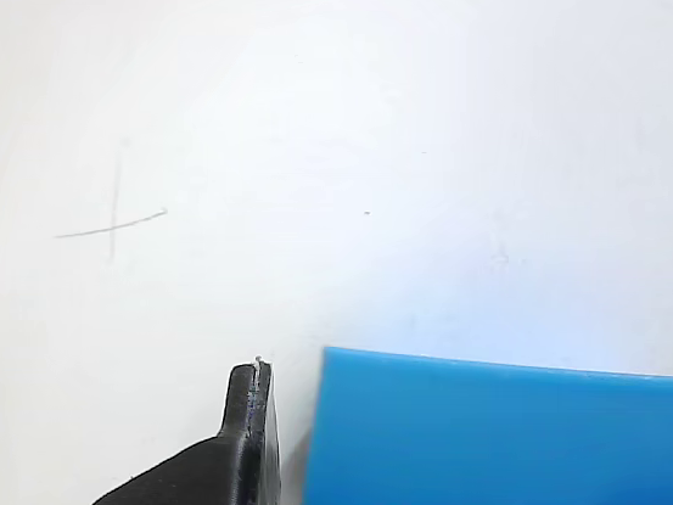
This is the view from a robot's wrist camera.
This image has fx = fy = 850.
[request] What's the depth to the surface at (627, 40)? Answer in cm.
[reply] In this image, the depth of the surface at (627, 40) is roughly 15.1 centimetres.
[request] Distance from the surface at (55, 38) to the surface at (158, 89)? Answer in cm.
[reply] In the real scene, the surface at (158, 89) and the surface at (55, 38) are separated by 2.9 centimetres, point to point.
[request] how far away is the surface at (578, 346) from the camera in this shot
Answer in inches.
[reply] The distance from the camera to the surface at (578, 346) is 5.5 inches.
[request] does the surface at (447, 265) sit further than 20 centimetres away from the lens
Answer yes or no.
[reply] no
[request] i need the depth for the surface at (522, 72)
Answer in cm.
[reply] From where the picture was taken, the surface at (522, 72) is about 15.1 centimetres away.
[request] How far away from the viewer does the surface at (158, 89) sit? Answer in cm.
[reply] From the viewpoint of this photo, the surface at (158, 89) is 15.8 centimetres away.
